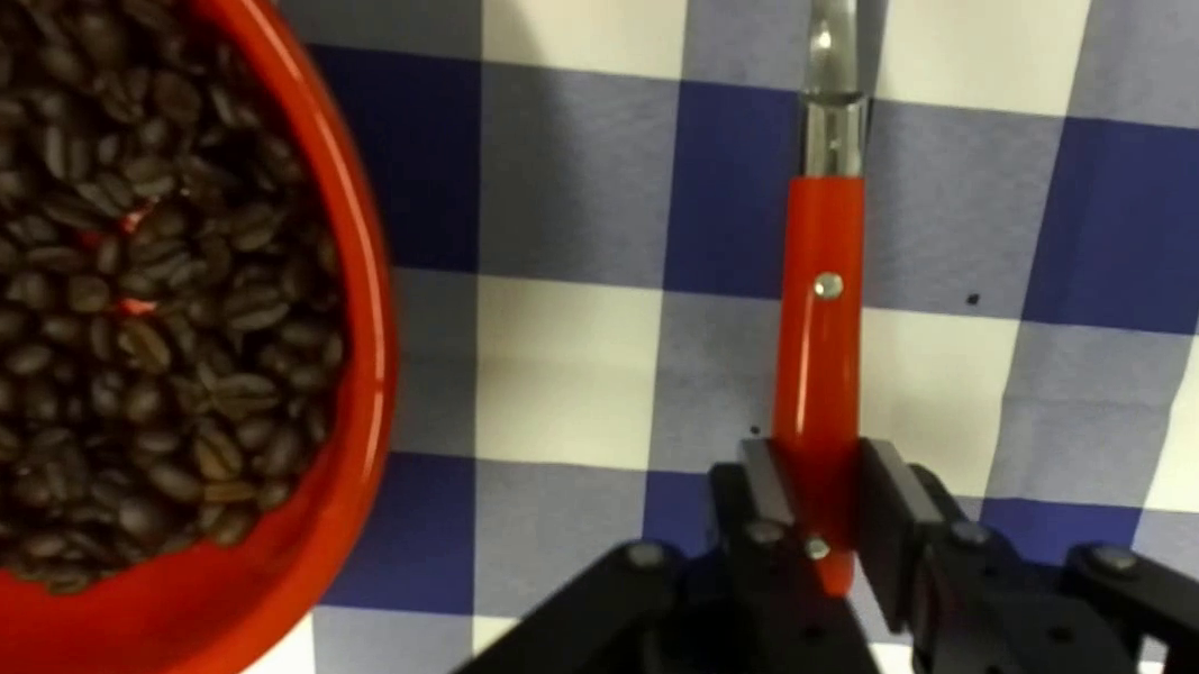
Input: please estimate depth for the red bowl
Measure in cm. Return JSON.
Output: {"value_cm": 16.0}
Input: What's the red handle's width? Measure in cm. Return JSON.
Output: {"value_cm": 1.6}
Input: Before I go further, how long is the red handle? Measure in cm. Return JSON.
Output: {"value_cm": 6.9}
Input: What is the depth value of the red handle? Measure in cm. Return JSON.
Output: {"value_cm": 15.6}
